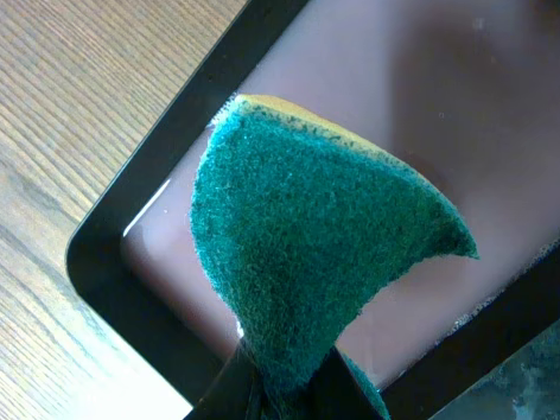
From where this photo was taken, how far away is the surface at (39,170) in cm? 24.8
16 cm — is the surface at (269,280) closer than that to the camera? yep
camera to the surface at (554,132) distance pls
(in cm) 18.2
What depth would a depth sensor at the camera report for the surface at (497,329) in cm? 18.4
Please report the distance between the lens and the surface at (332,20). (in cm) 19.6
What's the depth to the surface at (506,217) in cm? 19.2
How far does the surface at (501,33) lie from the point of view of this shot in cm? 18.0
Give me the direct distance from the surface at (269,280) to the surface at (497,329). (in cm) 16.5
